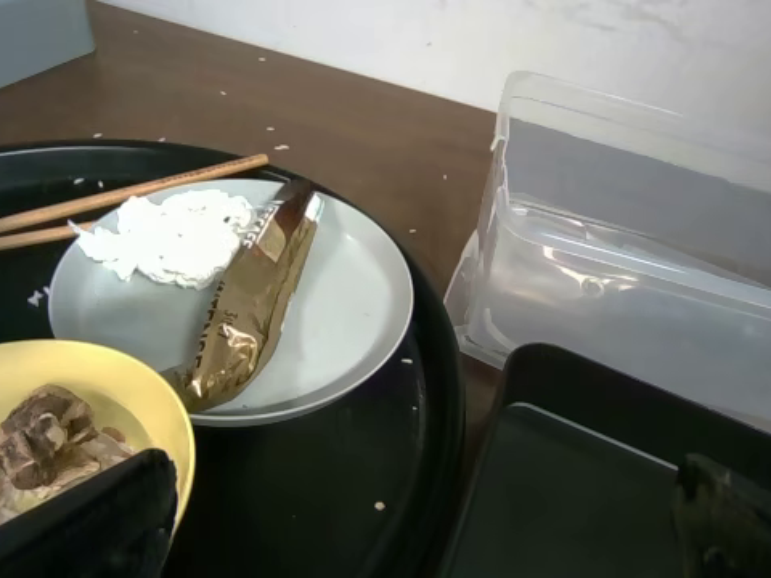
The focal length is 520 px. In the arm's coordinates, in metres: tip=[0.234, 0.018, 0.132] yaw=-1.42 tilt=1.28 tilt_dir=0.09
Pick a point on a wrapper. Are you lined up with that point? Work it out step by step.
Wrapper: pixel (254, 297)
Spot straight below the gripper: below the picture
Error right in the picture ≈ -0.066 m
Error up in the picture ≈ 0.147 m
Picture right, in the arm's axes = (cos(yaw), sin(yaw)) = (cos(-1.42), sin(-1.42)) = (0.150, -0.989)
Picture up, in the arm's axes = (-sin(yaw), cos(yaw)) = (0.989, 0.150)
Move = error right * picture right + error up * picture up = -0.066 * (0.150, -0.989) + 0.147 * (0.989, 0.150) = (0.135, 0.087) m
New position = tip + move = (0.234, 0.018) + (0.135, 0.087) = (0.369, 0.105) m
Distance to move = sqrt(0.135^2 + 0.087^2) = 0.161 m
Lined up (within 0.02 m)? 0.161 >= 0.02, so no
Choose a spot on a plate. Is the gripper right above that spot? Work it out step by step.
Plate: pixel (346, 313)
Spot straight below the gripper: below the picture
Error right in the picture ≈ -0.018 m
Error up in the picture ≈ 0.172 m
Picture right, in the arm's axes = (cos(yaw), sin(yaw)) = (cos(-1.42), sin(-1.42)) = (0.150, -0.989)
Picture up, in the arm's axes = (-sin(yaw), cos(yaw)) = (0.989, 0.150)
Move = error right * picture right + error up * picture up = -0.018 * (0.150, -0.989) + 0.172 * (0.989, 0.150) = (0.167, 0.044) m
New position = tip + move = (0.234, 0.018) + (0.167, 0.044) = (0.401, 0.062) m
Distance to move = sqrt(0.167^2 + 0.044^2) = 0.173 m
Lined up (within 0.02 m)? 0.173 >= 0.02, so no
